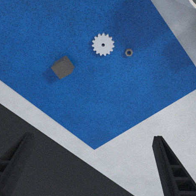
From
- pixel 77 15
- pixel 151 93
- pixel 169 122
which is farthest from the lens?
pixel 169 122

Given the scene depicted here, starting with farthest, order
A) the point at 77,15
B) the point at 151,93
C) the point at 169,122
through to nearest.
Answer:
the point at 169,122 → the point at 151,93 → the point at 77,15

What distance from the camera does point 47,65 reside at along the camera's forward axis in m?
0.371

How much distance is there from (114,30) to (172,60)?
0.126 metres

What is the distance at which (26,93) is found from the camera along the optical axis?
414 mm

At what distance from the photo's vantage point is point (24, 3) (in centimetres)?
31.0

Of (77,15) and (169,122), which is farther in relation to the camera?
(169,122)

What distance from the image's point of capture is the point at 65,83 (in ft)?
1.286

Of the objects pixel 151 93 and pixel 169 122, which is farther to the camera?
pixel 169 122

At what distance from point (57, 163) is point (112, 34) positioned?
78.95 inches

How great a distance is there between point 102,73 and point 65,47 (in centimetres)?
8.9

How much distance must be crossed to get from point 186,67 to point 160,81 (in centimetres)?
5.7

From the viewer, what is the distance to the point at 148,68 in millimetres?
358

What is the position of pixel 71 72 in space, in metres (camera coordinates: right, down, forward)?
(-0.051, -0.049, 0.345)

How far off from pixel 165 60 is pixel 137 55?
0.188 ft

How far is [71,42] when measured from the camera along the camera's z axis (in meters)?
0.341

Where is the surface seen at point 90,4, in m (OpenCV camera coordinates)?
(-0.012, -0.157, 0.302)

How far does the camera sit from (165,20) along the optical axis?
30.8 cm

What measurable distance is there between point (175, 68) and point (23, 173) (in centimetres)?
236.1

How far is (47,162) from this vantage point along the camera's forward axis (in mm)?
2077

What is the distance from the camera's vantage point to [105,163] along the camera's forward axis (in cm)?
54.0

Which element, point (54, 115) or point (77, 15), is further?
point (54, 115)

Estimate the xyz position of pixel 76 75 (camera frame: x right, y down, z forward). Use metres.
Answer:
(-0.044, -0.046, 0.380)
